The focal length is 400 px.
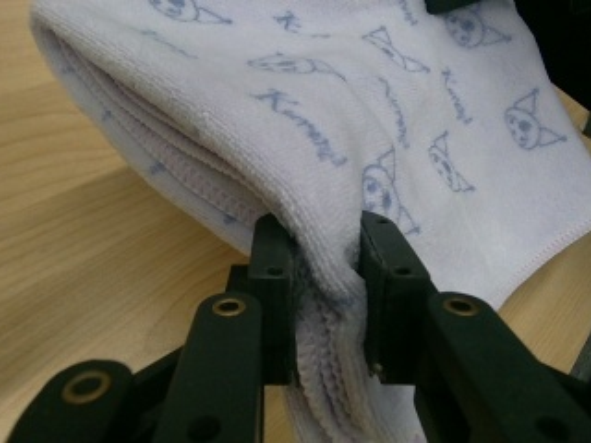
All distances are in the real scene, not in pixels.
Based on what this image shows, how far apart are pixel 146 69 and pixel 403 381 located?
3.34 inches

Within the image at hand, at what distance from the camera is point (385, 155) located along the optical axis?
0.122 meters

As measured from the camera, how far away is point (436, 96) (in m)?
0.172

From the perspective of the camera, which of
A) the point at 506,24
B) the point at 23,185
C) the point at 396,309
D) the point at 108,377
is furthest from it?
the point at 506,24

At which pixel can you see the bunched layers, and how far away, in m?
[324,277], 0.086 m

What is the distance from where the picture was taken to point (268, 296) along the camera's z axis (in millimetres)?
74

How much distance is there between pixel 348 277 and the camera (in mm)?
87

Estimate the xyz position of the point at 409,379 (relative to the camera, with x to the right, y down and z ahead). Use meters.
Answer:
(0.023, 0.032, 0.081)

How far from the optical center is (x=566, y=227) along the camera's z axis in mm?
179

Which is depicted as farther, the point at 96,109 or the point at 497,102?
the point at 497,102

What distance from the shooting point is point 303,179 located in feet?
0.289

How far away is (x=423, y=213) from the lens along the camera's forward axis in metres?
0.131

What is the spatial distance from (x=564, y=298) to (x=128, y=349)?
22.5 centimetres

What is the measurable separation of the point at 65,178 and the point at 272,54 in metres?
0.119

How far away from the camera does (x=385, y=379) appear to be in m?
0.081

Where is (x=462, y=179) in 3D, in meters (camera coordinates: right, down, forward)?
(0.068, -0.017, 0.165)

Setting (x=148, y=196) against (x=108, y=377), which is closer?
(x=108, y=377)

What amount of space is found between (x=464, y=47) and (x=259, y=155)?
154 millimetres
